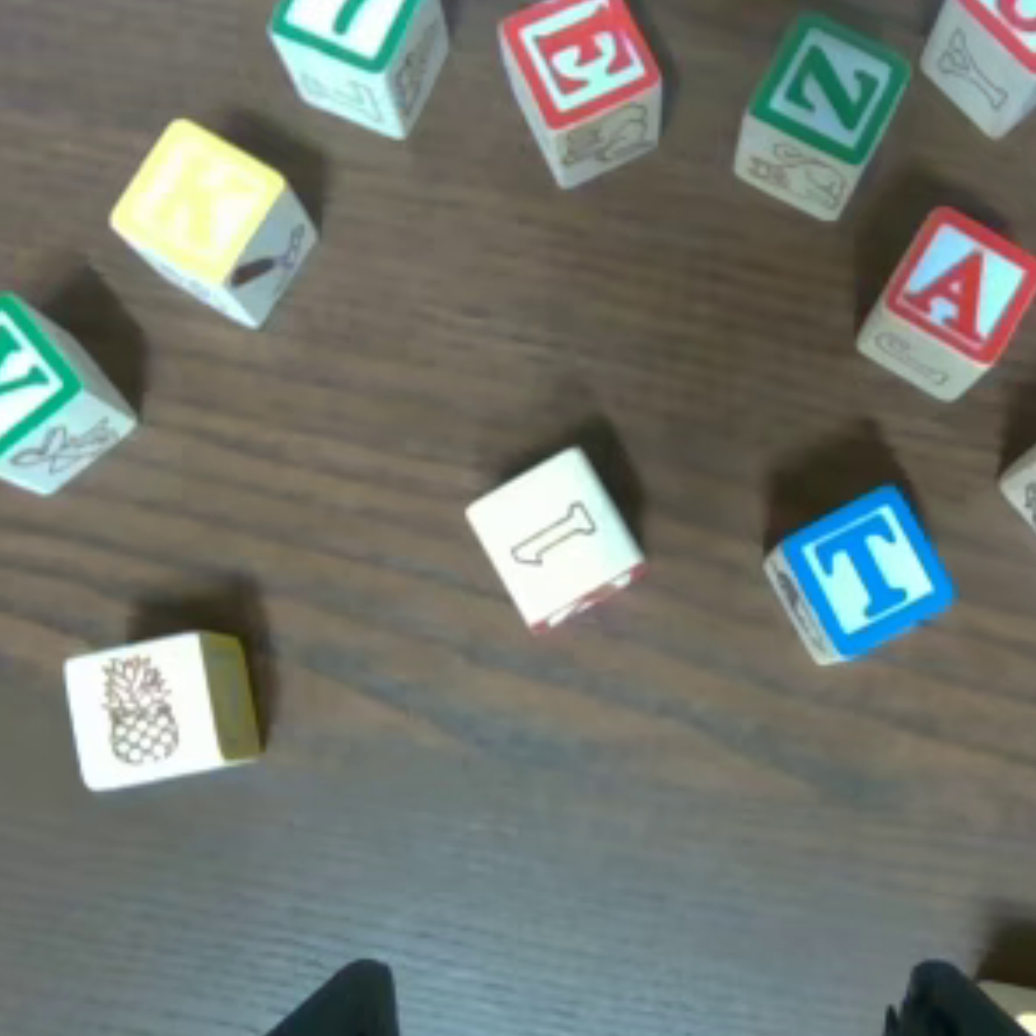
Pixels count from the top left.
**Question:** In the camera's image, would moving the yellow block seen at 197,201 straight to the right head it toward the pale block seen at 547,523?
**Answer:** Yes.

**Question:** In a pixel editor, which arrow, right or left, would you hold to drag a marker placed on the pale block seen at 547,523 over to the pineapple block seen at 159,694?
**Answer:** Left.

**Question:** If a scanner read this picture from top to bottom, which of the pale block seen at 547,523 or the yellow block seen at 197,201 would get scanned first?
**Answer:** The yellow block.

